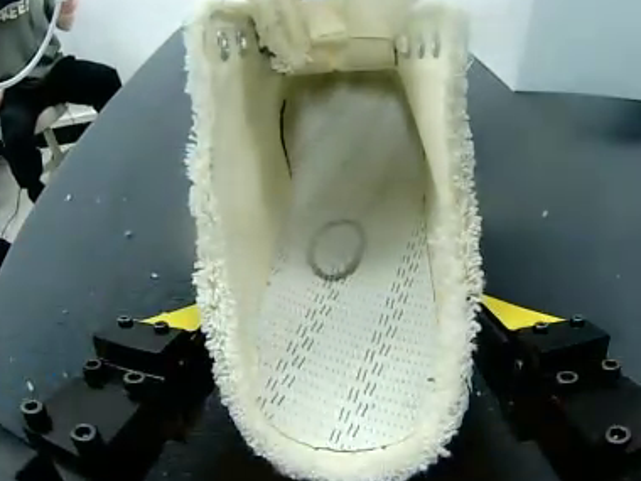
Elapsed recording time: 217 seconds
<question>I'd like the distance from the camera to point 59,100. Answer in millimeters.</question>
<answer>1090 mm</answer>
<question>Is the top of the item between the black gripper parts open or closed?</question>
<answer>Open</answer>
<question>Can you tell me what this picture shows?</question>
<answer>A cream-coloured shoe upper with frayed edges sits between two black gripper parts with yellow pieces, above a dark table, with a person partly visible in the background.</answer>
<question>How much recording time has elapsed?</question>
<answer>The elapsed recording time is 217 seconds.</answer>
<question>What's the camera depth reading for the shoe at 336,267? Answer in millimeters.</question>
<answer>134 mm</answer>
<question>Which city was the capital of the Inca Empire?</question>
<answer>Cusco was the capital of the Inca Empire.</answer>
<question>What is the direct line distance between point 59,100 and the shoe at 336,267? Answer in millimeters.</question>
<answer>1545 mm</answer>
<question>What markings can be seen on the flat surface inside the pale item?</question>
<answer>It has rows of short dark dashes and a grey ring.</answer>
